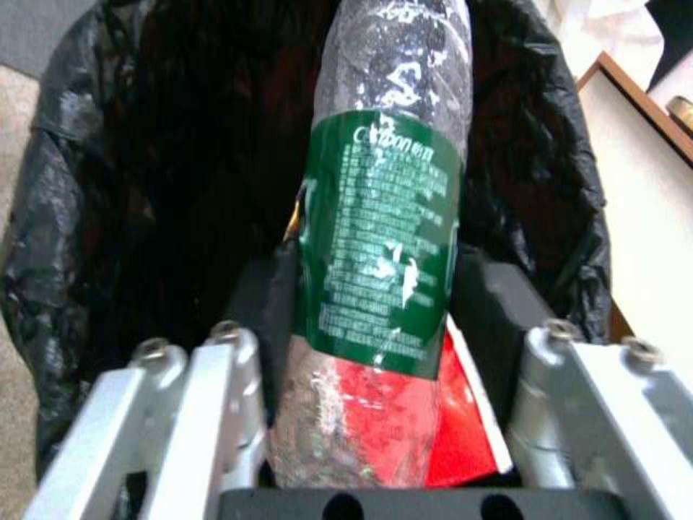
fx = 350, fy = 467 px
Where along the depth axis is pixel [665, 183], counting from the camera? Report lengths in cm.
It's about 47.9 cm away.
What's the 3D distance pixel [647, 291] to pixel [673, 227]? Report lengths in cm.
About 7.0 cm apart.
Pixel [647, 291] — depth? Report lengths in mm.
Around 479 mm.
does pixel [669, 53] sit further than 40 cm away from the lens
Yes
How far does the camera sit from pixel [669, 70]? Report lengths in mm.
I'd say 770 mm.
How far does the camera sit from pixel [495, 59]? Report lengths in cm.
Close to 21.0 cm.
